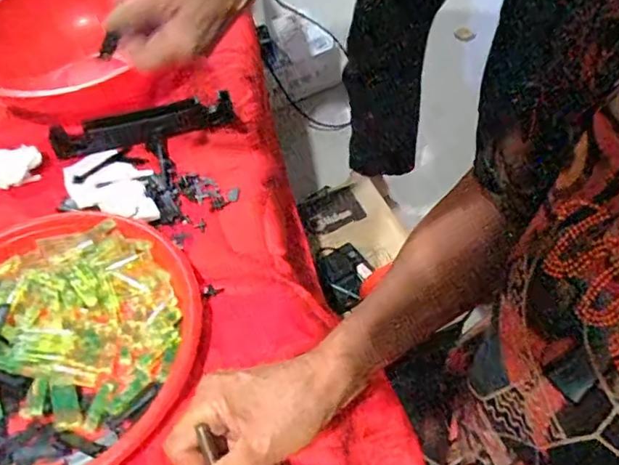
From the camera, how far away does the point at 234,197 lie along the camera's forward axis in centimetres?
56.6

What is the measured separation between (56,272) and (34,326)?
2.04 inches

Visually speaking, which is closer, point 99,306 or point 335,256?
point 99,306

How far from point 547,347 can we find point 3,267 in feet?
1.51

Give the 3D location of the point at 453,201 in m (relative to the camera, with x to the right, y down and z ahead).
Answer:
(0.104, -0.022, 0.404)

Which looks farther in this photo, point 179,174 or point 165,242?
point 179,174

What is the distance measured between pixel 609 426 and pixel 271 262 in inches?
12.98

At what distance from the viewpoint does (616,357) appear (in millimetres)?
223

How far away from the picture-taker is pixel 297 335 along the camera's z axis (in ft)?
1.51

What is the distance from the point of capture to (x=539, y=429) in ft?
0.88

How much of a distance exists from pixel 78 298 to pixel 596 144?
41.4 centimetres

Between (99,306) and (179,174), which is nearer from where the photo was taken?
(99,306)

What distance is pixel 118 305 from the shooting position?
0.48 m

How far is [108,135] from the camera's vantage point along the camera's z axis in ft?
2.01

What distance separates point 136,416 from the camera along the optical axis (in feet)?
1.39

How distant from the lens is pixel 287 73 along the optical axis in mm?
1349

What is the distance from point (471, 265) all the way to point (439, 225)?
39mm

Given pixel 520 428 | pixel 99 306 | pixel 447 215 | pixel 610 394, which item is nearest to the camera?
pixel 610 394

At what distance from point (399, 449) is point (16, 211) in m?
0.43

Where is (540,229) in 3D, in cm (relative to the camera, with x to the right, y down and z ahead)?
(11.1, -0.2, 26.9)

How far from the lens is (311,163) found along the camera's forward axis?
1378mm

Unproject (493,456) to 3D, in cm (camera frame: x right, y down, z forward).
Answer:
(10.7, 13.0, 32.7)

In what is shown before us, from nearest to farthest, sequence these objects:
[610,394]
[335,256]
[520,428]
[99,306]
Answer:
[610,394]
[520,428]
[99,306]
[335,256]
